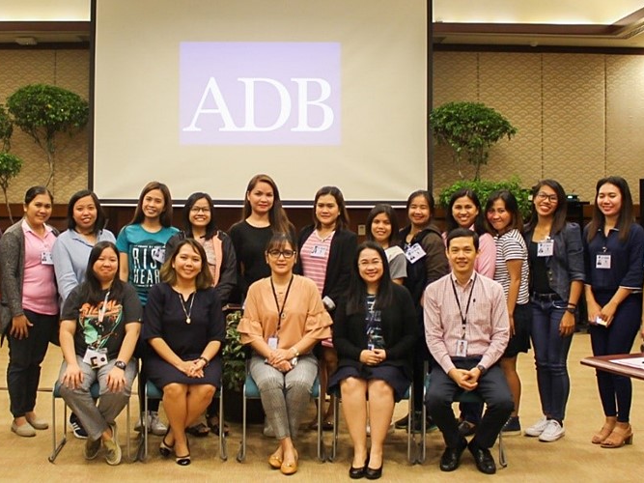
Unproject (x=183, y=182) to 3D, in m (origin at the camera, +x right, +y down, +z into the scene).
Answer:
(-1.26, -0.54, 6.39)

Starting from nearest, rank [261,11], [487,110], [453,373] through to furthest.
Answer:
[453,373]
[261,11]
[487,110]

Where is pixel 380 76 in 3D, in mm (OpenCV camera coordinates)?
(529, -1487, 6418)

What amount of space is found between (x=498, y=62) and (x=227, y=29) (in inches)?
147

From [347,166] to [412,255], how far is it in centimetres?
252

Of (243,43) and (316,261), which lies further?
(243,43)

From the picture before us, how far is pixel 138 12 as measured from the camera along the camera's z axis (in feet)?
20.7

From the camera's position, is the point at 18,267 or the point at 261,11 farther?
the point at 261,11

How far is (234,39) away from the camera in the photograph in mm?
6360

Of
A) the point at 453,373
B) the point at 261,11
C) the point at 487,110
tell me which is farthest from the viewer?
the point at 487,110

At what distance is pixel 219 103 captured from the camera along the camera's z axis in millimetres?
6403

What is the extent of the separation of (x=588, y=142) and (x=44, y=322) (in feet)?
22.8

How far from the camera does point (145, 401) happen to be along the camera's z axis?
364 centimetres

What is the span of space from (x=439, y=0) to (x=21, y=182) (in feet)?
17.2

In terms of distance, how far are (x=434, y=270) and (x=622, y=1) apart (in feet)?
17.5

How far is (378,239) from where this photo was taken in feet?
13.3

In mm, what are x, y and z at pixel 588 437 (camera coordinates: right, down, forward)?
(1544, 1136, 4194)

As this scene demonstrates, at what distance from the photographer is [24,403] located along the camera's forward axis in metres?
4.06

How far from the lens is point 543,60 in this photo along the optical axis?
8.63 metres

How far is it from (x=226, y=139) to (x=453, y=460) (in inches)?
149

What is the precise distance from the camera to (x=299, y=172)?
6440mm

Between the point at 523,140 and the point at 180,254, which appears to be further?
the point at 523,140

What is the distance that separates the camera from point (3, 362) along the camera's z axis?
6.13 metres
